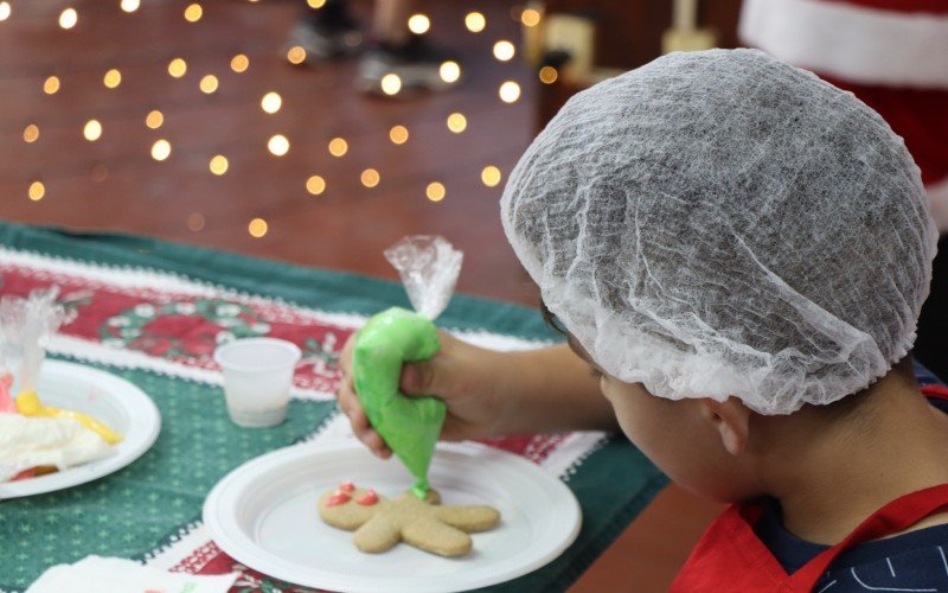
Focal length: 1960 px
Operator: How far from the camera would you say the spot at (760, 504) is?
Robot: 120 centimetres
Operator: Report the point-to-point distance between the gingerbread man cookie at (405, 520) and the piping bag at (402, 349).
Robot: 11 centimetres
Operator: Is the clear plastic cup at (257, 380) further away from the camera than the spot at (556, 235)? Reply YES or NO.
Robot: YES
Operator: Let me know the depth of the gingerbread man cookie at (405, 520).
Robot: 123 centimetres
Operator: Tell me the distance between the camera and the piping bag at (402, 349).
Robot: 127 centimetres
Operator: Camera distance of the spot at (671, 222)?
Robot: 105 centimetres
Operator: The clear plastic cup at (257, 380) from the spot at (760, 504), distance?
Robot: 35 centimetres
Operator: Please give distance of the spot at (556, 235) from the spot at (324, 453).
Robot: 29 centimetres
